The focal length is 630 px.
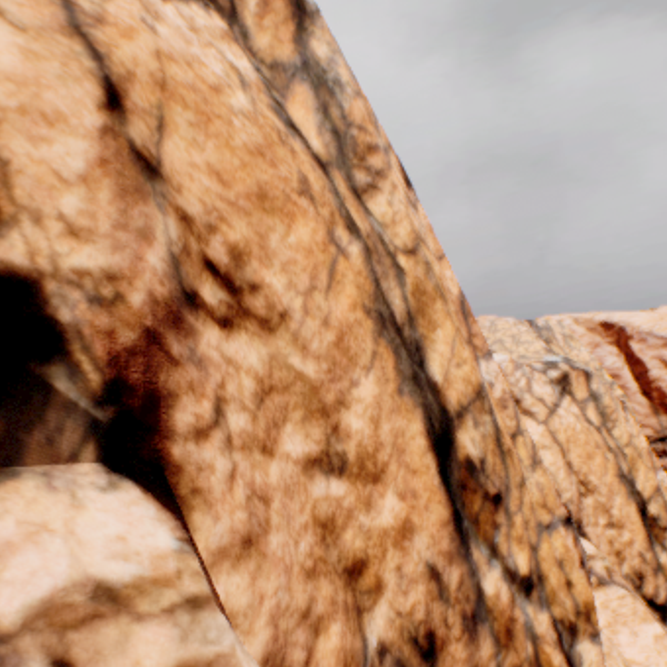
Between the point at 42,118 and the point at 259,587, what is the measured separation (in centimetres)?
379

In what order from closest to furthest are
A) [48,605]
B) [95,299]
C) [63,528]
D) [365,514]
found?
1. [48,605]
2. [63,528]
3. [95,299]
4. [365,514]

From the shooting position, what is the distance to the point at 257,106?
7760mm

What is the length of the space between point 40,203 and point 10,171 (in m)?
0.24

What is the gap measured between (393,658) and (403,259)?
5504 millimetres

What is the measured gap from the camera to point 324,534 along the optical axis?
6099 mm

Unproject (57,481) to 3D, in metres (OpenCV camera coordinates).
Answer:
(-1.71, 0.92, 3.67)

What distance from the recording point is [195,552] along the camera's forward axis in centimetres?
349

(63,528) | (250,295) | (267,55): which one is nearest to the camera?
(63,528)

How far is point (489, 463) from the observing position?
9.99m

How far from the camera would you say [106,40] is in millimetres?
5695

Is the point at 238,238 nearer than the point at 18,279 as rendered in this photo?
No

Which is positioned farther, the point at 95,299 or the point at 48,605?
the point at 95,299

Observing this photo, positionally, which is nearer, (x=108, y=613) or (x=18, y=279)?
(x=108, y=613)

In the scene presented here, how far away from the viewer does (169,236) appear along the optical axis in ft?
17.7

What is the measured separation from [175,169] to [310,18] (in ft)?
15.5

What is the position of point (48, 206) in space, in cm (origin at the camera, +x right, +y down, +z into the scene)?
(-190, -80, 424)

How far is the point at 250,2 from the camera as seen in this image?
28.5ft

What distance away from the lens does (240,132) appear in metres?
6.97

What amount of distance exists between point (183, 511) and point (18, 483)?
1156 millimetres

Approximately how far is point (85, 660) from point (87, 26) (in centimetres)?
504

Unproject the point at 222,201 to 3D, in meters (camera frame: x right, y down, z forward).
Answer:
(-1.10, -1.22, 6.34)

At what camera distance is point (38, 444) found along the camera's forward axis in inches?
147
